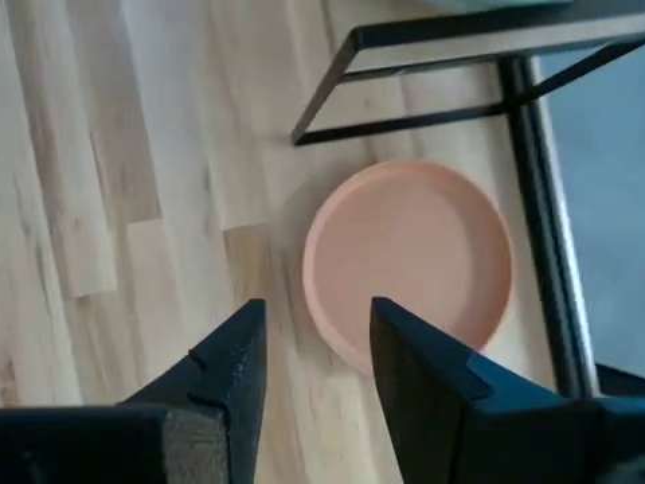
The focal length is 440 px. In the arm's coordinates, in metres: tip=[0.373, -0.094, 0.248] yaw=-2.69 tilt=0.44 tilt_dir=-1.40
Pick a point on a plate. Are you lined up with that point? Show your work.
Plate: at (409, 239)
Where the gripper would land: (255, 283)
Error right in the picture ≈ 0.136 m
Error up in the picture ≈ 0.037 m
Picture right, in the arm's axes = (cos(yaw), sin(yaw)) = (cos(-2.69), sin(-2.69)) = (-0.900, -0.436)
Picture up, in the arm's axes = (-sin(yaw), cos(yaw)) = (0.436, -0.900)
Move = error right × picture right + error up × picture up = 0.136 × (-0.900, -0.436) + 0.037 × (0.436, -0.900) = (-0.106, -0.093) m
New position = tip + move = (0.373, -0.094) + (-0.106, -0.093) = (0.267, -0.187) m
Distance to move = √((-0.106)² + (-0.093)²) = 0.141 m
Lined up (within 0.02 m)? 0.141 ≥ 0.02, so no
